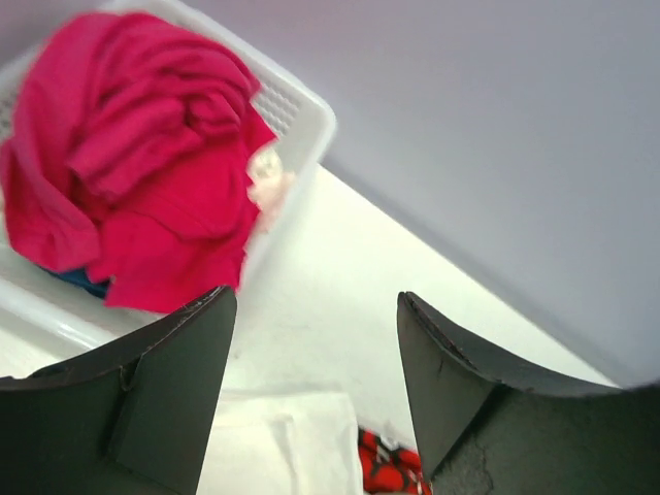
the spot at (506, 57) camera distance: 35.9cm
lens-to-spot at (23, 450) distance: 5.3cm
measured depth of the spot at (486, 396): 6.5cm
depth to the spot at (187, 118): 33.7cm
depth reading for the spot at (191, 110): 33.0cm
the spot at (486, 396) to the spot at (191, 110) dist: 32.9cm
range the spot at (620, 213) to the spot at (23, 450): 52.2cm
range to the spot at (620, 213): 43.1cm
